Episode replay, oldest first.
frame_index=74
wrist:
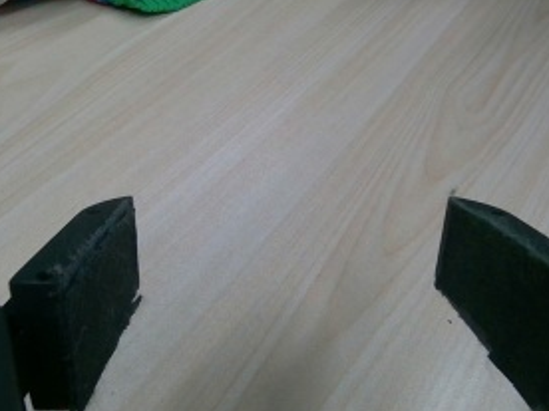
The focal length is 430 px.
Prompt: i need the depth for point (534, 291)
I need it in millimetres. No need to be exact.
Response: approx. 72 mm

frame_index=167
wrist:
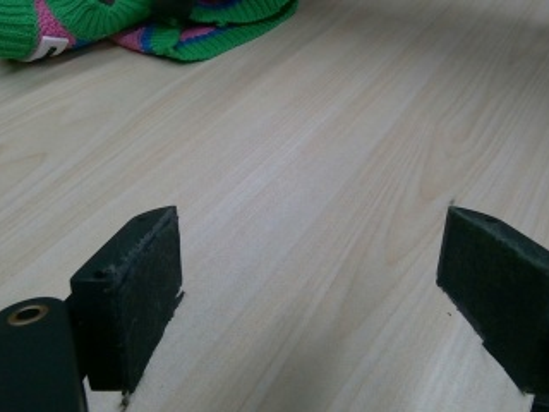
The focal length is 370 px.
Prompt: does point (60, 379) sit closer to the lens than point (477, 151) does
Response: yes

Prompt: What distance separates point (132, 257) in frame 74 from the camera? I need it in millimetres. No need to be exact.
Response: approx. 93 mm

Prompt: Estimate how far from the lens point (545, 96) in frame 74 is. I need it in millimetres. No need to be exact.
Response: approx. 223 mm

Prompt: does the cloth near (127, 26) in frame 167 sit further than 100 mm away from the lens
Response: yes

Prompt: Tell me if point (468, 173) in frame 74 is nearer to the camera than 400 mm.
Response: yes

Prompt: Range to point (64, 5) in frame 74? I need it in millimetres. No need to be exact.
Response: approx. 227 mm

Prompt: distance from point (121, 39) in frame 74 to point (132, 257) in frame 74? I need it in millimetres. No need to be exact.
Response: approx. 165 mm

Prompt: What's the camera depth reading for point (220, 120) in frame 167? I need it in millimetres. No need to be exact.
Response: approx. 211 mm

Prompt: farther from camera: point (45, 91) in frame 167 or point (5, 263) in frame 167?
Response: point (45, 91) in frame 167

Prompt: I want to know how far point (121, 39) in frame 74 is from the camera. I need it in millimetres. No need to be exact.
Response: approx. 217 mm

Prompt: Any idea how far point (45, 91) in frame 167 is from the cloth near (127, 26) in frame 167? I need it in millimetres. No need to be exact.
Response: approx. 66 mm

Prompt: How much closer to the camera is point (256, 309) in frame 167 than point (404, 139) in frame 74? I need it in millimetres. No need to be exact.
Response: 46 mm

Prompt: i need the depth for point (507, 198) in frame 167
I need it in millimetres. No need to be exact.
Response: approx. 191 mm

